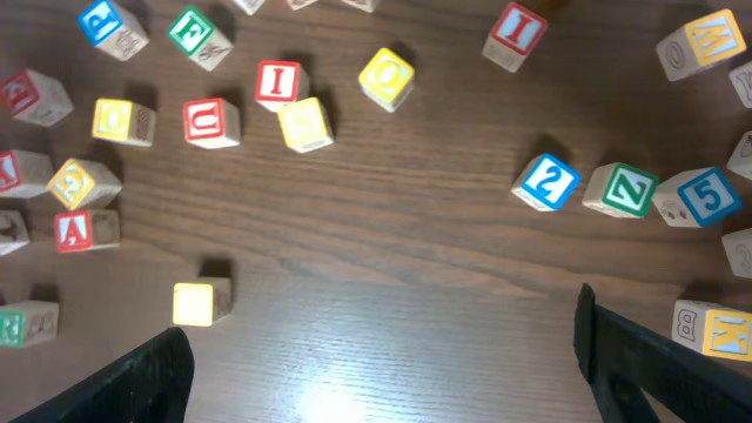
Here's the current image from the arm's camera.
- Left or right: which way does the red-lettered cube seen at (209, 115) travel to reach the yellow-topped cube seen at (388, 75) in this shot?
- Right
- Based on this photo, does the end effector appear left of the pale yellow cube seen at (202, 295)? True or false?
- False
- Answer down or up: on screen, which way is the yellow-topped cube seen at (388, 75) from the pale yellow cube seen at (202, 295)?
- Up
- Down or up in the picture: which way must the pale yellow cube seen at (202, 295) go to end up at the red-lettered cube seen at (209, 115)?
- Up
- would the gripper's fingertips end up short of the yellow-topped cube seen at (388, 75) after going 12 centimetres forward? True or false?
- True
